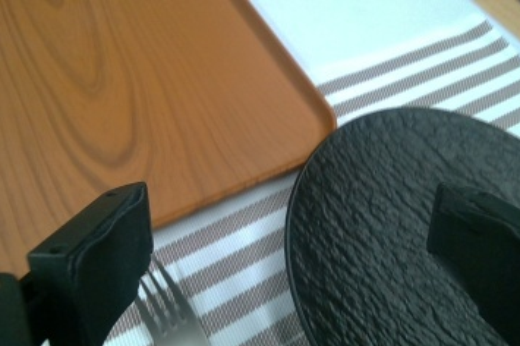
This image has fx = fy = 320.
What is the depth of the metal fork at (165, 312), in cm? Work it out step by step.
Physical size ≈ 2.4 cm
Endpoints: (144, 323), (187, 302)
Size in the image = sqrt((187 - 144)^2 + (323 - 302)^2) = 48 px
Distance from the camera = focal length * physical size / size in the image = 320 * 2.4 / 48 = 16.0 cm
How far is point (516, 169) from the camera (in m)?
0.218
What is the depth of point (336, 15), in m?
0.309
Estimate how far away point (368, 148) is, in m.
0.213
